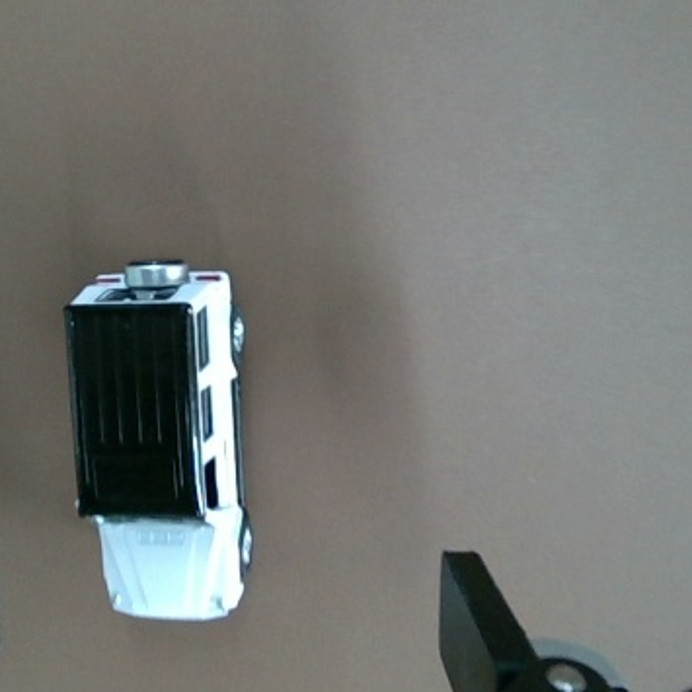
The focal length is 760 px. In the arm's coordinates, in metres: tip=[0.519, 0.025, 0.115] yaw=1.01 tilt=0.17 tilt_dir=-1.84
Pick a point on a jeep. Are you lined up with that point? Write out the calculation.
Jeep: pixel (154, 437)
Going straight down, the gripper lands at: (291, 404)
Gap right in the picture ≈ -0.038 m
Gap up in the picture ≈ 0.004 m
Picture right, in the arm's axes = (cos(yaw), sin(yaw)) = (cos(1.01), sin(1.01)) = (0.532, 0.847)
Picture up, in the arm's axes = (-sin(yaw), cos(yaw)) = (-0.847, 0.532)
Move = gap right × picture right + gap up × picture up = -0.038 × (0.532, 0.847) + 0.004 × (-0.847, 0.532) = (-0.024, -0.030) m
Goal = tip + move = (0.519, 0.025) + (-0.024, -0.030) = (0.495, -0.005) m
Length of the move = √((-0.024)² + (-0.030)²) = 0.038 m
Lined up (within 0.02 m)? 0.038 ≥ 0.02, so no
